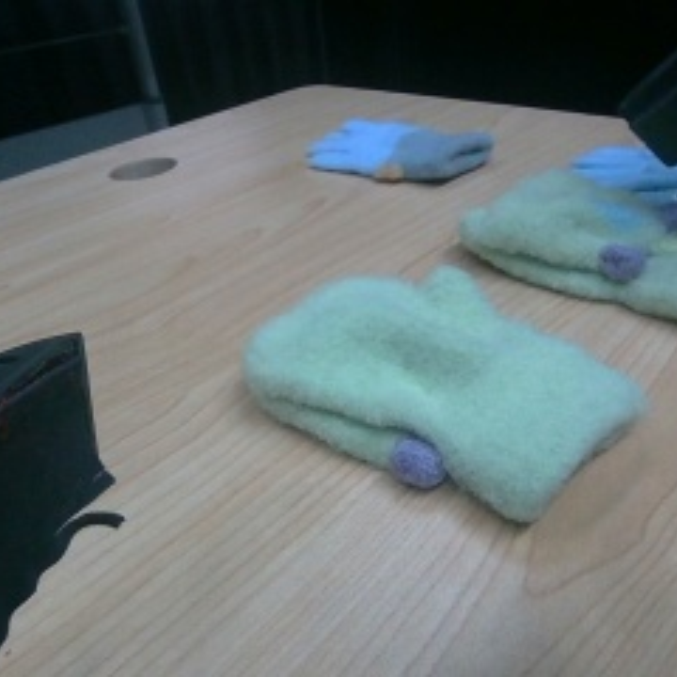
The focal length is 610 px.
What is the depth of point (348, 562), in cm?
15.3
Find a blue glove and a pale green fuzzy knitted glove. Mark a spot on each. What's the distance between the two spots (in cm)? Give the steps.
Blue glove: at (387, 150), depth ≈ 39.1 cm
Pale green fuzzy knitted glove: at (390, 368), depth ≈ 18.3 cm
Gap across the image ≈ 13.0 cm
Depth gap = 39.1 - 18.3 = 20.8 cm
Distance = √(gap across the image² + depth gap²) = √(13.0² + 20.8²) = 24.5 cm
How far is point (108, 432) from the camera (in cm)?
20.3
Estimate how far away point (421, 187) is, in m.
0.359
